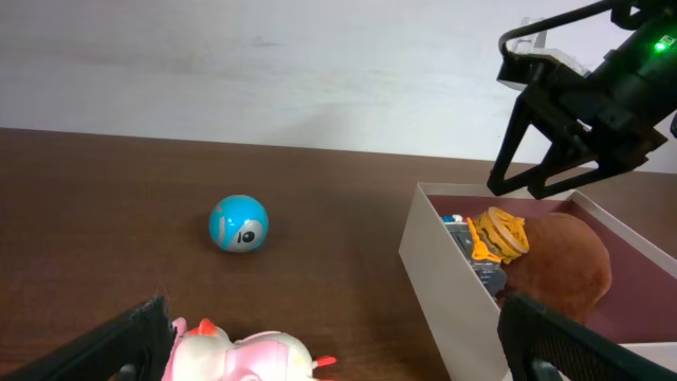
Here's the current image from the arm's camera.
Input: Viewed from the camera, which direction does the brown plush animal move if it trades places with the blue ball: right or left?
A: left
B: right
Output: A
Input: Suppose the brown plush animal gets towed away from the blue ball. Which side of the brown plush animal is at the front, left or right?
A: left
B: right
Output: B
